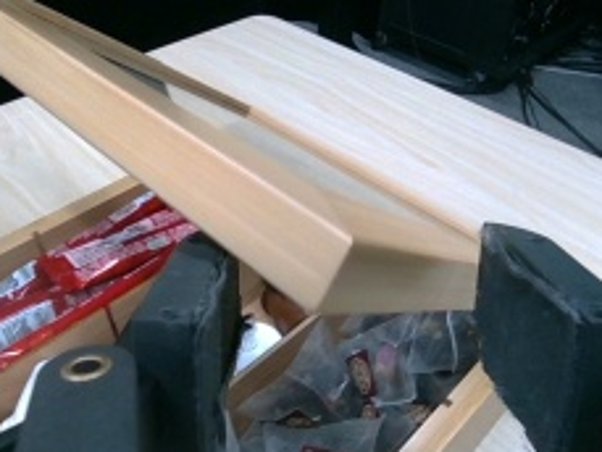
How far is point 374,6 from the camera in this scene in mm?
1857

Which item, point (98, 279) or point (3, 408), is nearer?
point (3, 408)

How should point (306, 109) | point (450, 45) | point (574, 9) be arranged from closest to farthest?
1. point (306, 109)
2. point (450, 45)
3. point (574, 9)

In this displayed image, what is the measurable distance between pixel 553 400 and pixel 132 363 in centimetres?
5.3

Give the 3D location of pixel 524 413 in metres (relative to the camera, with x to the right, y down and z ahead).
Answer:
(0.031, 0.026, 0.079)

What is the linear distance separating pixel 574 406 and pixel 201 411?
0.046 meters

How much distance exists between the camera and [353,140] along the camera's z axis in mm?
498

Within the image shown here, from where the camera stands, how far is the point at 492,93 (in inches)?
70.82

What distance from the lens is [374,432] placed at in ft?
0.769

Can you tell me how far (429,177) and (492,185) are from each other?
50 millimetres

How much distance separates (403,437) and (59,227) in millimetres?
203

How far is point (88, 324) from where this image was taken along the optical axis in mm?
258

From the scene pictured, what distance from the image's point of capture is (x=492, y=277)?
8.7 centimetres

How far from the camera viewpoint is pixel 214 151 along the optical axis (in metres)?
0.088

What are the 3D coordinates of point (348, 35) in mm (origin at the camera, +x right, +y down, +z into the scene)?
(150, -599, 1795)

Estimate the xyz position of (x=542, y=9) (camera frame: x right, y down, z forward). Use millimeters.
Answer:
(784, -703, 1832)

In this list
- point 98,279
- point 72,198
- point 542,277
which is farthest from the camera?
point 72,198

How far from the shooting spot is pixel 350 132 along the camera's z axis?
19.99 inches

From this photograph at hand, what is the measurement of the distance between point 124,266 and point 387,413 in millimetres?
141

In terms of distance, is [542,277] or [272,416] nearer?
[542,277]

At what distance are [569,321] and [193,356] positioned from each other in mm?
46

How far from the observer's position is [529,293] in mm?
77

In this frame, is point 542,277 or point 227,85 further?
point 227,85
